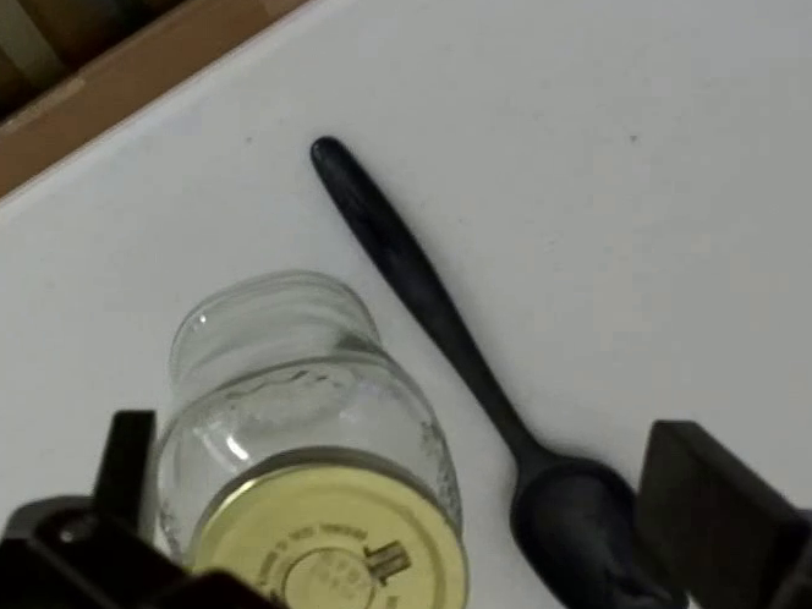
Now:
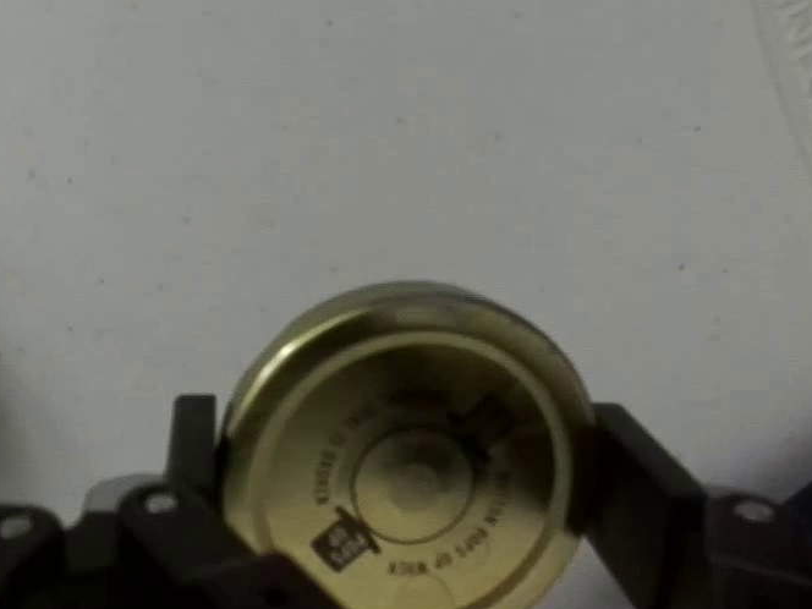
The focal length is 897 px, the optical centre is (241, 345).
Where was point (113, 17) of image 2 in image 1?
[751, 330]
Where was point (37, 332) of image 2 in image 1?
hidden
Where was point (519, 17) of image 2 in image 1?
out of view
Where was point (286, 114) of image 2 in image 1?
out of view
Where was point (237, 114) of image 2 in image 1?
out of view
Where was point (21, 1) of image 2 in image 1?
[702, 326]
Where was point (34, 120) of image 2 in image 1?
[700, 385]
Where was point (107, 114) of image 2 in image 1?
[740, 379]
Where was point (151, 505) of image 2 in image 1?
on the gripper
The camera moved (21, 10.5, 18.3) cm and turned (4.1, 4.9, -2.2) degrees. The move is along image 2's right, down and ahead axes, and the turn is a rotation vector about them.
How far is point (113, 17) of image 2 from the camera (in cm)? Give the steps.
Match in image 1: (751, 330)
Lens distortion: small
Corrected for the turn = (751, 330) rotated by (-4.1, -4.9, 2.2) degrees = (654, 411)
Parallax in x = 654 - 113 = 541 px
Pixels from centre = 654 - 241 = 413 px
Depth = (focal length * move right - pixels from centre * move ahead) / parallax = (897 * 21 - 413 * 18.3) / 541 = (18837 - 7557.9) / 541 = 11279.1 / 541 = 20.8 cm
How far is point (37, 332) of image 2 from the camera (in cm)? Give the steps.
Match in image 1: hidden, so can't triangulate
Estimated depth: about 22.5 cm
